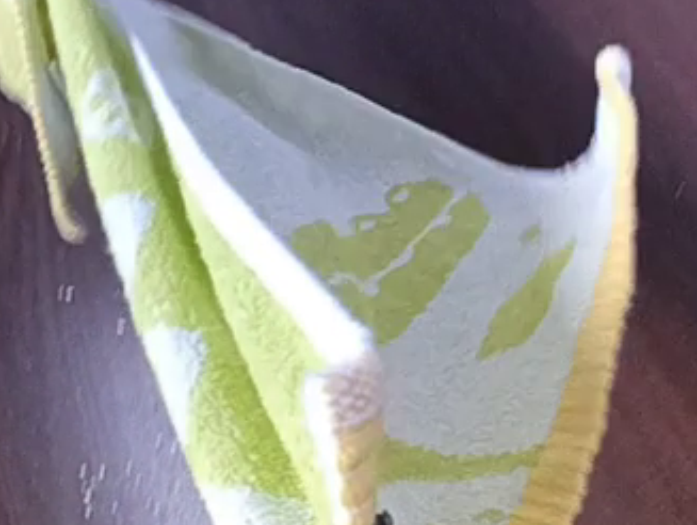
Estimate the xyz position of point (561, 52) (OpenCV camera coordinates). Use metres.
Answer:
(0.125, -0.121, 0.397)

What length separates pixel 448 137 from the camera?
1.292ft

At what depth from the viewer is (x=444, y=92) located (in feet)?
1.342

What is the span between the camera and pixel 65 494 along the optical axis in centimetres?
37.9

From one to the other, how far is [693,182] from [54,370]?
37.9 centimetres

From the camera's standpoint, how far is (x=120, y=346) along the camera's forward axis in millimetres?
408

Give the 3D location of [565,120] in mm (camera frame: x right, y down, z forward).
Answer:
(119, -76, 377)

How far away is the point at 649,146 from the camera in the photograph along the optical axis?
1.169ft

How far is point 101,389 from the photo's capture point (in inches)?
15.75

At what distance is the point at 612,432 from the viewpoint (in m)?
0.309

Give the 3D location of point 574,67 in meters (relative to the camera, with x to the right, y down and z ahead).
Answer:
(0.130, -0.110, 0.390)

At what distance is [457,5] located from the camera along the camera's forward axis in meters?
0.434

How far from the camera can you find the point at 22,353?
1.404 ft
